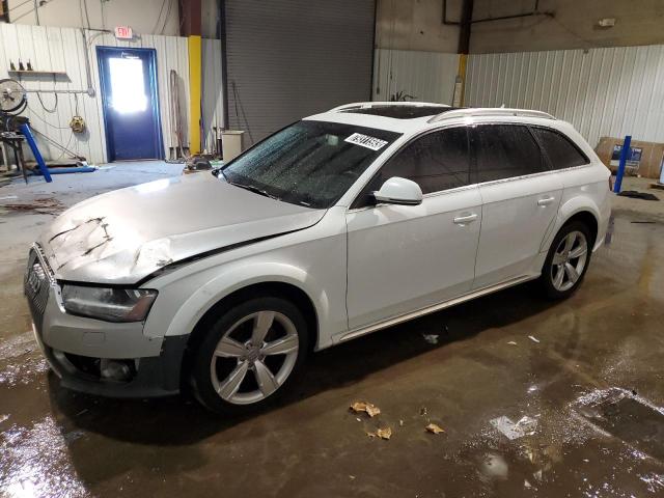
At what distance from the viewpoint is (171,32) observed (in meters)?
10.8

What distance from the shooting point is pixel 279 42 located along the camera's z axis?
38.3 feet

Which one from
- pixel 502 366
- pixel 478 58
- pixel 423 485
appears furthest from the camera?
pixel 478 58

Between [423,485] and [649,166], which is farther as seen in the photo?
[649,166]

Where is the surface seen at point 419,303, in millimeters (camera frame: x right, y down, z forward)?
(553, 343, 3174)

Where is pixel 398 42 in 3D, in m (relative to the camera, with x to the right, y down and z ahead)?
(1.82, -5.63, 13.70)

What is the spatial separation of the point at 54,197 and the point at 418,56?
1033 centimetres

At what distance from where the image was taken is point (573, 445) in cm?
254

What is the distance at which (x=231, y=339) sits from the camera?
8.11 feet

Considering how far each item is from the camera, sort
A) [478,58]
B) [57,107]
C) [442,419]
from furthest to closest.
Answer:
[478,58], [57,107], [442,419]

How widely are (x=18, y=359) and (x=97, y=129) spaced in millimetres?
8647

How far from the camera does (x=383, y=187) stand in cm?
271

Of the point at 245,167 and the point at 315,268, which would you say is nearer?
the point at 315,268

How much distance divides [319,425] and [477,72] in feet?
45.8

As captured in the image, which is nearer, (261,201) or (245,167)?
(261,201)

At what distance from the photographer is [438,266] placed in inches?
123

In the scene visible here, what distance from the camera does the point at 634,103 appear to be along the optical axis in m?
10.9

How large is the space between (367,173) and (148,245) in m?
1.23

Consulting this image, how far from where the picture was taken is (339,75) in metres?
12.8

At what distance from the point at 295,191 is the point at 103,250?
3.55ft

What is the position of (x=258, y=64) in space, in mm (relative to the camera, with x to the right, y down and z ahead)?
(-1680, -4229, 11562)

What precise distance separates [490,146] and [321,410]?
207 centimetres

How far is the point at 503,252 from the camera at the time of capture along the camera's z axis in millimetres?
3508
